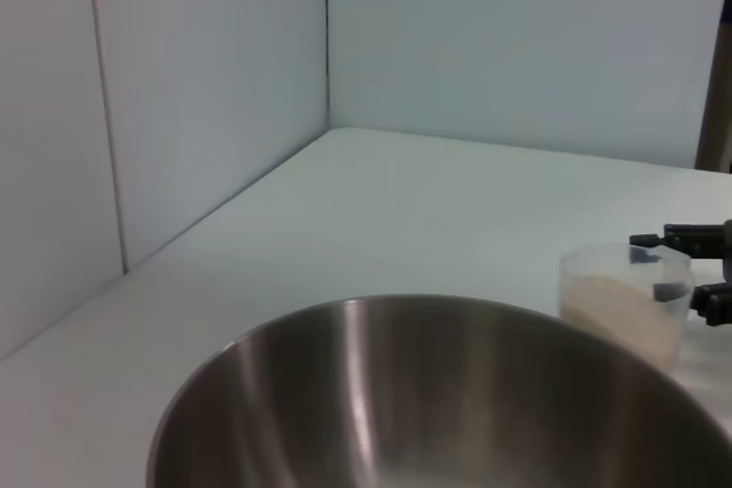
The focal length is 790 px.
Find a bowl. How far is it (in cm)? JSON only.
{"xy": [374, 391], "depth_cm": 41.5}
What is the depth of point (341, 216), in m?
0.715
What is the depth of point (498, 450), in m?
0.406
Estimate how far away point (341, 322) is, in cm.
41.3
